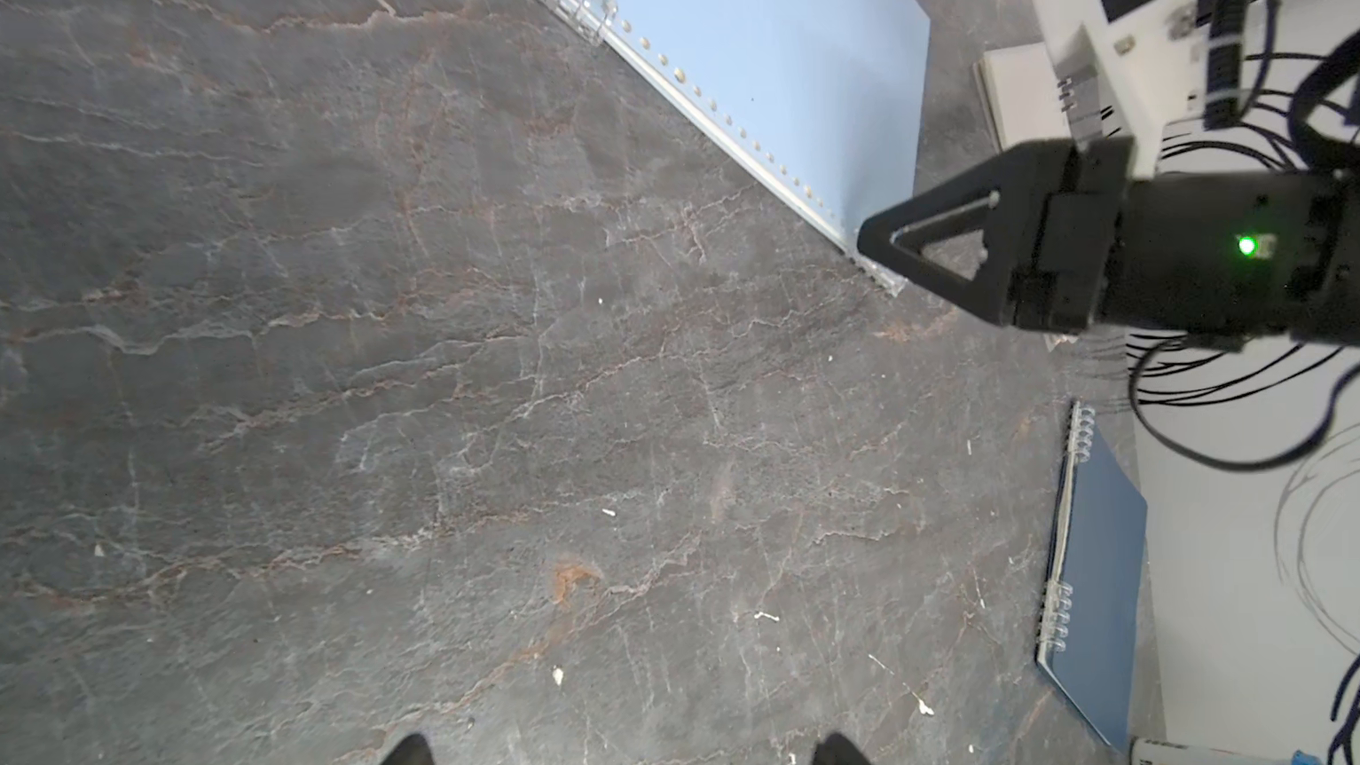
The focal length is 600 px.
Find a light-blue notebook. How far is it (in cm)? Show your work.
Location: (1086, 641)
Opposite edges: (1081, 712), (1103, 437)
Size in pixels = √((1103 - 1081)² + (712 - 437)²) = 276 px
Real size ≈ 21.3 cm
Distance = focal length × real size / size in pixels = 600 × 21.3 / 276 = 46.3 cm
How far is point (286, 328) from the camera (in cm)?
15.8
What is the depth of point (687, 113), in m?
0.25
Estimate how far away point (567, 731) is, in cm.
19.3
